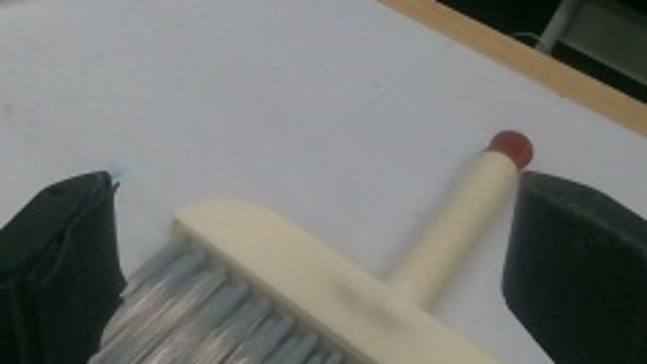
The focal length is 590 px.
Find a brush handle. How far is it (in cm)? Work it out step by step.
Location: (485, 186)
Endpoints: (442, 204), (482, 232)
Apparent span = √((482 − 442)² + (232 − 204)²) = 49 px
Actual span ≈ 2.0 cm
Depth = focal length × actual span ÷ apparent span = 590 × 2.0 ÷ 49 = 24.1 cm
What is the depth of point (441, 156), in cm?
31.0
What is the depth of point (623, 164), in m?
0.34
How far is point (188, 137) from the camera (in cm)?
28.0
